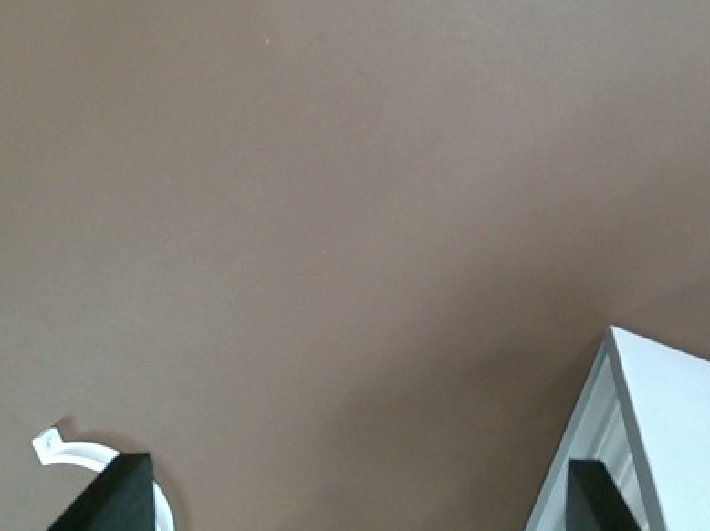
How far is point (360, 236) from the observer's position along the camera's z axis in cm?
55.6

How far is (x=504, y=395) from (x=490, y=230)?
13.5 cm

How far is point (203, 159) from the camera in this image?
1.873ft

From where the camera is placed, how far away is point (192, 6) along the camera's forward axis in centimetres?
53.7

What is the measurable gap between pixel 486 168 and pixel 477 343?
0.140 m

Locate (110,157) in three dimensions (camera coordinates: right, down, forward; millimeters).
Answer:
(-199, -89, 591)

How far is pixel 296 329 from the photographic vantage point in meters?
0.593

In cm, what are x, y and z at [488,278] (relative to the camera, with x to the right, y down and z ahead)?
(10.3, 1.0, 53.9)

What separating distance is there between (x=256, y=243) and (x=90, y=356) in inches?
7.75

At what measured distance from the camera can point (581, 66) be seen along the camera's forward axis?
0.478 m

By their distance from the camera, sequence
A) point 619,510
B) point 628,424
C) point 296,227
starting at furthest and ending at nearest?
point 296,227
point 628,424
point 619,510

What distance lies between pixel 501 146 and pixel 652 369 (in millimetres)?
187

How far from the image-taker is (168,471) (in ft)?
2.188

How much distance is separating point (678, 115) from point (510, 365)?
226 mm

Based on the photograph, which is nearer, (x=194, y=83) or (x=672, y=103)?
(x=672, y=103)

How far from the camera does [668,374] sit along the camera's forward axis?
46.0 cm

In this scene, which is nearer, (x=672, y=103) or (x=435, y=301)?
(x=672, y=103)

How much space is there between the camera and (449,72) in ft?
1.647

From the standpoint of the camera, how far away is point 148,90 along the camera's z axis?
1.857 feet

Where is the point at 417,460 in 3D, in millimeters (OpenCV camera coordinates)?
(53, 163, 599)

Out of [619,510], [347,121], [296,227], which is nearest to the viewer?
[619,510]

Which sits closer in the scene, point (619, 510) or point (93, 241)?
point (619, 510)

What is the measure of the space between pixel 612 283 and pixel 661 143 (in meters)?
0.110
